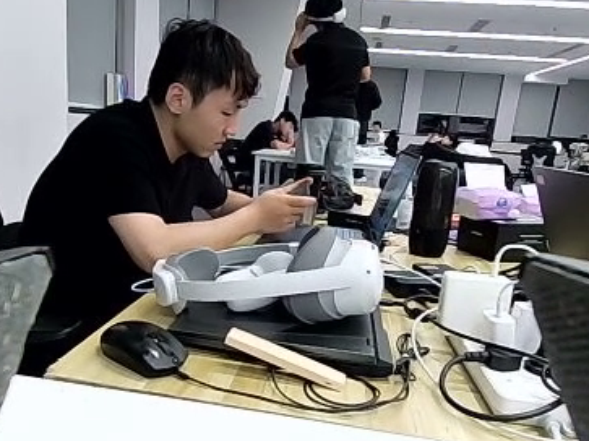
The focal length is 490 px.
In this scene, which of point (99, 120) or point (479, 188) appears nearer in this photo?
point (99, 120)

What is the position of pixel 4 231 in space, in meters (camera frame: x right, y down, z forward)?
(-0.661, 0.025, 1.108)

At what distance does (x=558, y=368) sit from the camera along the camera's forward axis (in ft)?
0.25

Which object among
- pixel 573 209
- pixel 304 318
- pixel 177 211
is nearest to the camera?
pixel 304 318

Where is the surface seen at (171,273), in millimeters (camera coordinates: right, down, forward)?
(-152, 65, 594)

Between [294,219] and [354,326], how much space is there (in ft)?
1.50

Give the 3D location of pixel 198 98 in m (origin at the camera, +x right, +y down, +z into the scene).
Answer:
(-0.189, -0.240, 0.979)

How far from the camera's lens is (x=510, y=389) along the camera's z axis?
1.565 ft

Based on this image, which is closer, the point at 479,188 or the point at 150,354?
the point at 150,354

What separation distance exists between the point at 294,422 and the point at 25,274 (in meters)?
0.38

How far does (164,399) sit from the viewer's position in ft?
1.43

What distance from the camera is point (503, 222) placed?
1.12 metres

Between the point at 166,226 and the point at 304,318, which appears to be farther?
the point at 166,226

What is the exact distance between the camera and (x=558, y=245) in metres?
0.92

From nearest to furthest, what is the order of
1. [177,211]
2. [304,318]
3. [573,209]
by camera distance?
1. [304,318]
2. [573,209]
3. [177,211]

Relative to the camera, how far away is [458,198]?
1.19m

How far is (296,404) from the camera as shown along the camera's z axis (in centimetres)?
45.9

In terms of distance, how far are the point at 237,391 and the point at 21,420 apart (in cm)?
18.6

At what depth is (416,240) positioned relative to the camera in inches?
44.80

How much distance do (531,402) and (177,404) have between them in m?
0.33

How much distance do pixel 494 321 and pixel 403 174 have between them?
22.60 inches

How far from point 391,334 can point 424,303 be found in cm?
15.4

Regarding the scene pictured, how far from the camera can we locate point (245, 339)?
507mm
